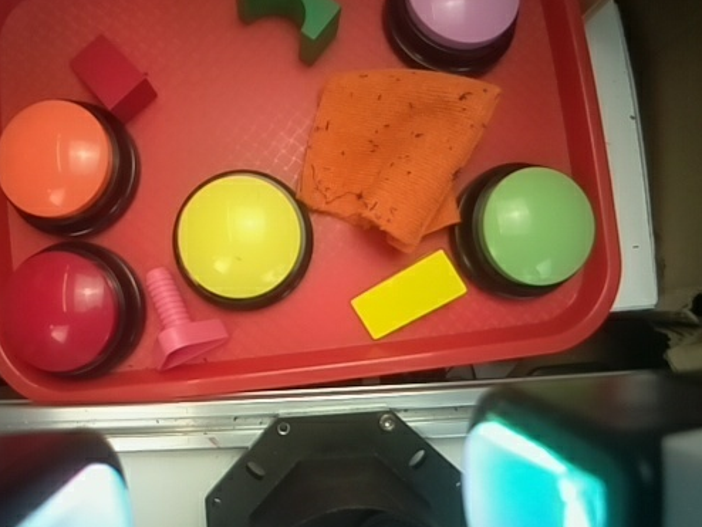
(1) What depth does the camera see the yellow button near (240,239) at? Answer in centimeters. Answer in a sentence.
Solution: The distance between the camera and the yellow button near (240,239) comes out to 26.7 cm.
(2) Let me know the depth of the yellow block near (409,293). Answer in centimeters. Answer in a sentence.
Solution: The yellow block near (409,293) appears at a camera distance of 29.4 cm.
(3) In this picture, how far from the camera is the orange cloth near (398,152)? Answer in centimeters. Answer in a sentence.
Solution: Seen from the camera, the orange cloth near (398,152) lies at a depth of 28.1 cm.
